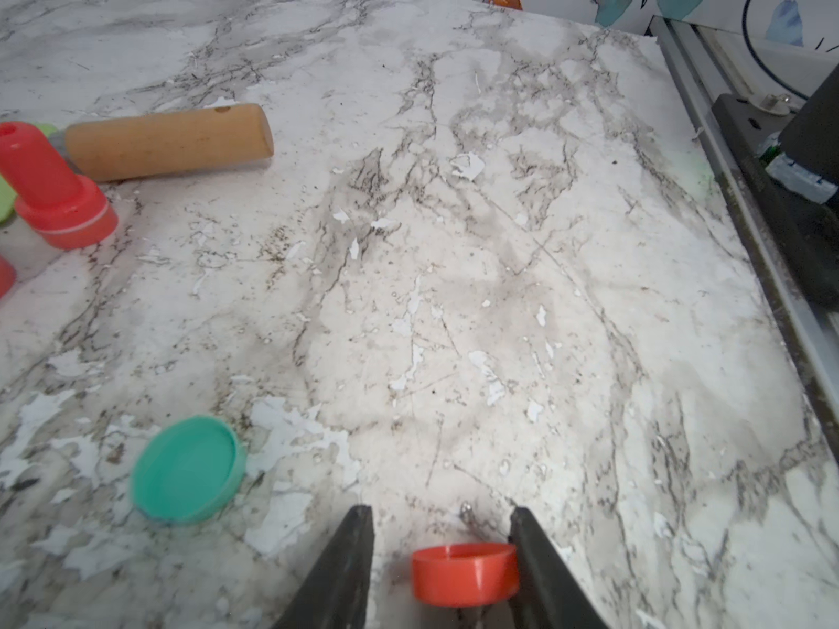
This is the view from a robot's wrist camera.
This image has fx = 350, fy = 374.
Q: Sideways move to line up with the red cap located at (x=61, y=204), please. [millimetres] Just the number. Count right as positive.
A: -141
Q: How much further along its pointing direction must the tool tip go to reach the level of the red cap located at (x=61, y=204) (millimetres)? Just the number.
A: 75
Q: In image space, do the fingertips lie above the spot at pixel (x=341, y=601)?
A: yes
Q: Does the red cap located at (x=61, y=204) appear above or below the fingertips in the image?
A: above
